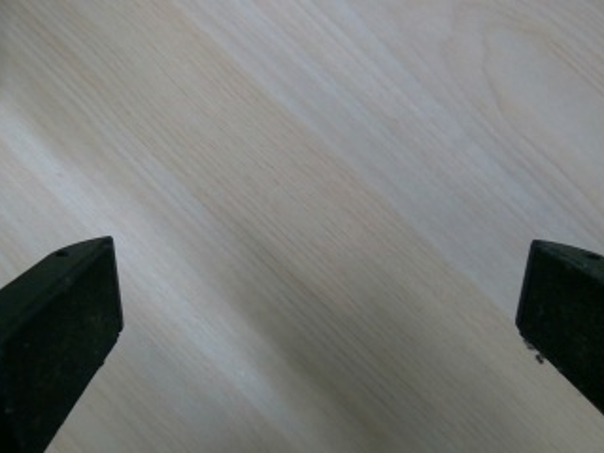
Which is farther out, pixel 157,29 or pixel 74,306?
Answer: I think pixel 157,29.
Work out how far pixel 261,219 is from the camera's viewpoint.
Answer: 0.142 metres.
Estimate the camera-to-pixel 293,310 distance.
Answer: Around 0.139 metres.
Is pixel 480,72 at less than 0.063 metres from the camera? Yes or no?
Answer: no
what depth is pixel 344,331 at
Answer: Pixel 344,331 sits about 0.138 metres away.
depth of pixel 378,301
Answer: Depth: 0.138 metres.
